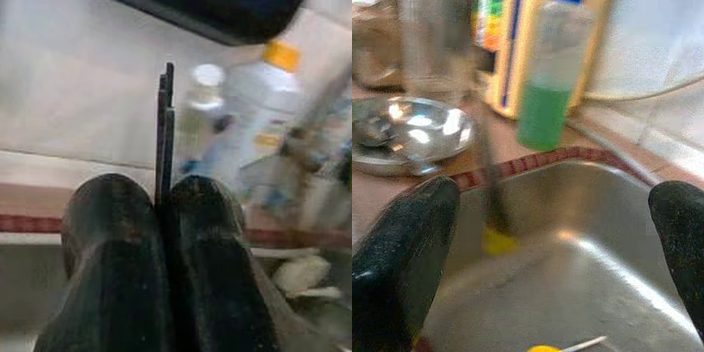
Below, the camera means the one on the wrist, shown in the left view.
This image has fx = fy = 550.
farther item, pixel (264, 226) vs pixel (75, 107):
Pixel (264, 226)
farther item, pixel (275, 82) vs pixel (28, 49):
Pixel (275, 82)
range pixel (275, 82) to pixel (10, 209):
310 mm
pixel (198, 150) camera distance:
543 mm
